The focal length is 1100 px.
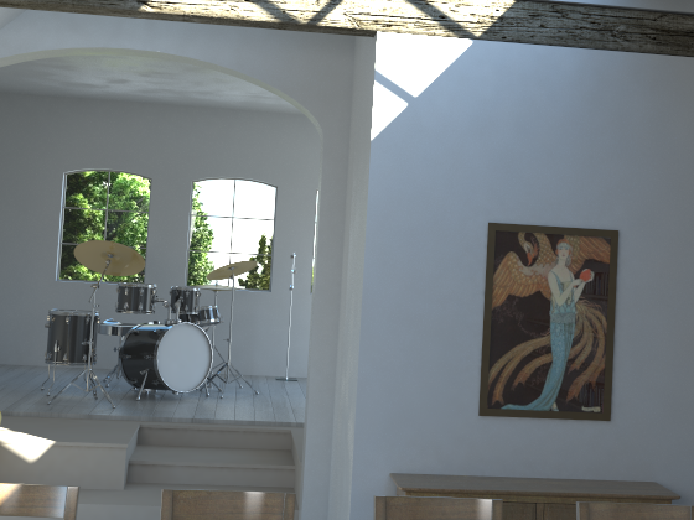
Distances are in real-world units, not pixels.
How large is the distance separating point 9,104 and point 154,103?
156cm

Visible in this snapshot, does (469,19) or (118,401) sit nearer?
(469,19)

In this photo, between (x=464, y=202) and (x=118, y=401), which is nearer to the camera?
(x=464, y=202)

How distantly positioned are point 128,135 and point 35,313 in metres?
2.18

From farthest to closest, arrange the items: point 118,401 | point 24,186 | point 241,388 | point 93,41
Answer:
point 24,186
point 241,388
point 118,401
point 93,41

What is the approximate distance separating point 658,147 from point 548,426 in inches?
65.5

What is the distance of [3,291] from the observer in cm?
1202

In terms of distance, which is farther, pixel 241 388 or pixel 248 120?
pixel 248 120

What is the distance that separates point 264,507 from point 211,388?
7076 millimetres

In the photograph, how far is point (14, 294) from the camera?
12.0m

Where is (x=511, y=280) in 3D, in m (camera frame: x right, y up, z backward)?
(0.90, -0.11, -6.00)

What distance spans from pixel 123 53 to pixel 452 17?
2420 millimetres

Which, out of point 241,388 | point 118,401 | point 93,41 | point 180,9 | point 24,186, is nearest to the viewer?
point 180,9

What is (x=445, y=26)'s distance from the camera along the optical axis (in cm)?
598

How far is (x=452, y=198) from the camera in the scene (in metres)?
5.97

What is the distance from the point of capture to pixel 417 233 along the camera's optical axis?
5.95 metres

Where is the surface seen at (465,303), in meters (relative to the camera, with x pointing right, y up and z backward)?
(0.64, -0.24, -5.98)

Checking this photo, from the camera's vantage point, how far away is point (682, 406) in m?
6.10

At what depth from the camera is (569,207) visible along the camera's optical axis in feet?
19.8

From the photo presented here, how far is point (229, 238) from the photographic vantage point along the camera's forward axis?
12.4m

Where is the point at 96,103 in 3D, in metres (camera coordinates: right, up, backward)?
(-2.76, 1.73, -12.10)

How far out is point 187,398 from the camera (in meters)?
10.1

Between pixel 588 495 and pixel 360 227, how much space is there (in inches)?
74.6
